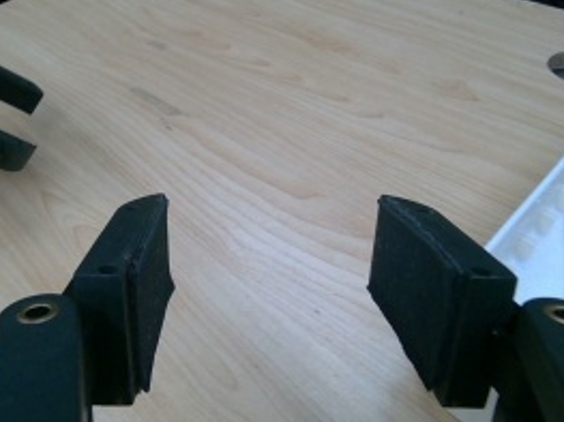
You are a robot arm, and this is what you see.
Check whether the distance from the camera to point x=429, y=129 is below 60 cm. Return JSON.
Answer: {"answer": true}
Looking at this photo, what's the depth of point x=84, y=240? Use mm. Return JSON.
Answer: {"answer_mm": 292}
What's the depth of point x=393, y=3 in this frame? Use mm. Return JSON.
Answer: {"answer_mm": 482}
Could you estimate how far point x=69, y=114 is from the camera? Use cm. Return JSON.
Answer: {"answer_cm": 37.7}
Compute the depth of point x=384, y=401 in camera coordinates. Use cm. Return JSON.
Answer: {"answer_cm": 23.1}
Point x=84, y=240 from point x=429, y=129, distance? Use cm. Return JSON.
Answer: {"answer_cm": 25.9}
